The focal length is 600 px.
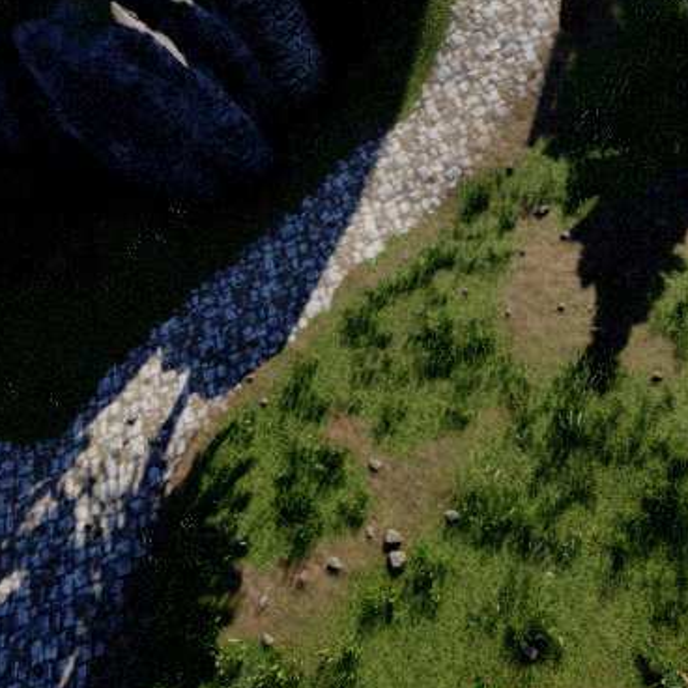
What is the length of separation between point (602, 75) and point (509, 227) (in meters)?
5.02

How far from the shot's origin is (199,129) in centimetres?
1475

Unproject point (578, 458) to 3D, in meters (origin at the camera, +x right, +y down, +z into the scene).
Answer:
(4.20, 2.07, 11.48)

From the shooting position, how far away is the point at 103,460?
13341mm

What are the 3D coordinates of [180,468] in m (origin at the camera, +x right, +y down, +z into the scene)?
(-3.62, 2.70, 12.88)

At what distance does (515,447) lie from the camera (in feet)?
38.7

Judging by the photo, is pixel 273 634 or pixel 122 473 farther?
pixel 122 473

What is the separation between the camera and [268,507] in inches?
475

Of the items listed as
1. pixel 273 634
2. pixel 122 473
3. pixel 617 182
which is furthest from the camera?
pixel 617 182

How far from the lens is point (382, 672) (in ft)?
33.7

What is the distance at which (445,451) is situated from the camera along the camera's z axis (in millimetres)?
11999

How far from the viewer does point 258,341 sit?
14225 mm

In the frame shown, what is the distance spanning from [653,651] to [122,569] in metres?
9.36

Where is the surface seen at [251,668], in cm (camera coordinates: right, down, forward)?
(-168, 567, 1064)

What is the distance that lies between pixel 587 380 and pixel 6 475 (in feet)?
42.5

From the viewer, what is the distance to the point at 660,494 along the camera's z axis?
10.5 metres

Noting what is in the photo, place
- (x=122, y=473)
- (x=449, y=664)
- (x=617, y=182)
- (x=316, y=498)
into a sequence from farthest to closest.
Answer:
(x=617, y=182) > (x=122, y=473) > (x=316, y=498) > (x=449, y=664)

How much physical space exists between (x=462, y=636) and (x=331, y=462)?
12.5 feet

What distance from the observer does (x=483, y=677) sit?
1001cm

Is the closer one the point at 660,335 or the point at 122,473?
the point at 660,335

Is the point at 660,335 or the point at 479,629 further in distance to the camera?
the point at 660,335

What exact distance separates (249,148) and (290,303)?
471cm

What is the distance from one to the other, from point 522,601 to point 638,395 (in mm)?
4322
